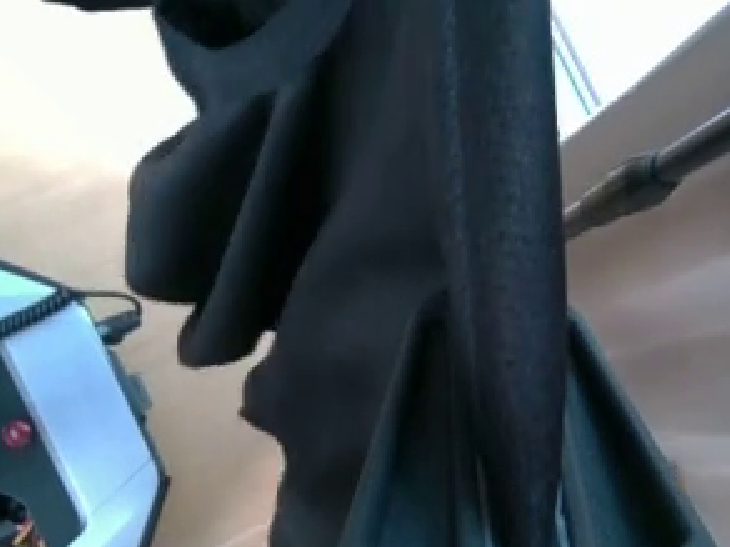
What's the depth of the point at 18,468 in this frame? The point at 18,468 sits about 89.3 centimeters away.
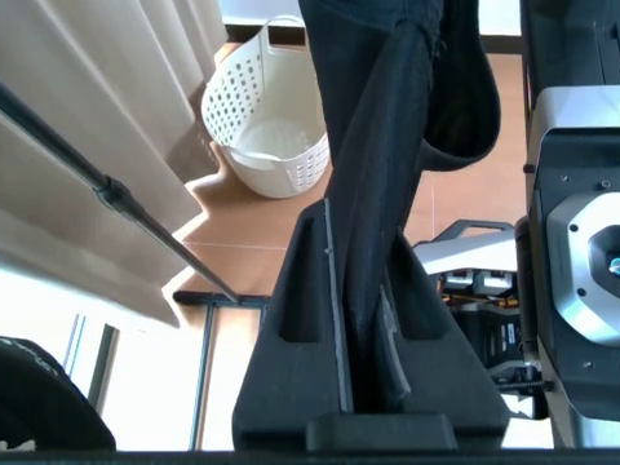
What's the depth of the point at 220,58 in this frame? The point at 220,58 sits about 151.5 centimeters away.
